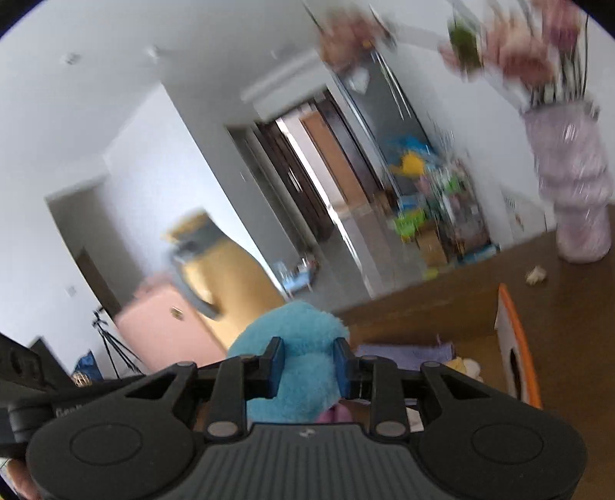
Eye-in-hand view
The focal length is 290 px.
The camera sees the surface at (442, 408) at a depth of 6.5cm.
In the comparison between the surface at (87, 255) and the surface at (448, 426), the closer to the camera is the surface at (448, 426).
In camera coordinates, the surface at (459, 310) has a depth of 31.8cm.
